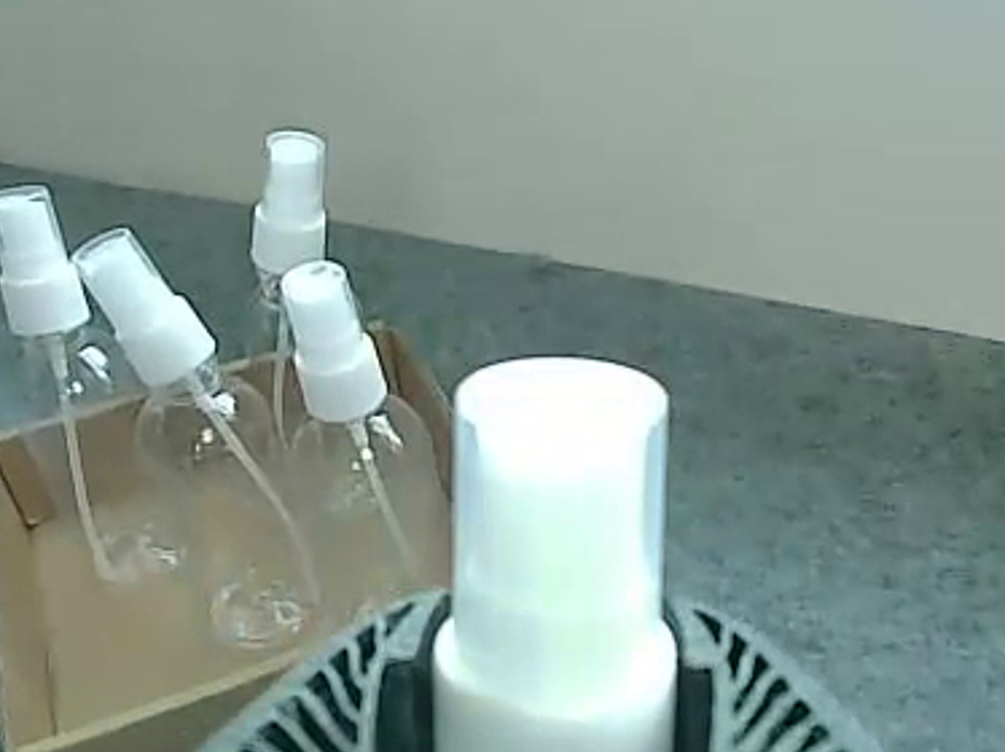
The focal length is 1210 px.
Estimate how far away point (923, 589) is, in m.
0.41
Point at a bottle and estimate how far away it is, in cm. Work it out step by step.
Location: (364, 476)
Edges: (289, 456), (418, 420)
Apparent size = sqrt((418 - 289)^2 + (456 - 420)^2) = 134 px
Actual size: about 3.9 cm
Depth = focal length * actual size / apparent size = 1210 * 3.9 / 134 = 35.2 cm
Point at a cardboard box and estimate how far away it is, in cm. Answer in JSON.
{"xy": [119, 678], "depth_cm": 40.1}
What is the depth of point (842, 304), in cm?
53.6
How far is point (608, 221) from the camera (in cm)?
56.0
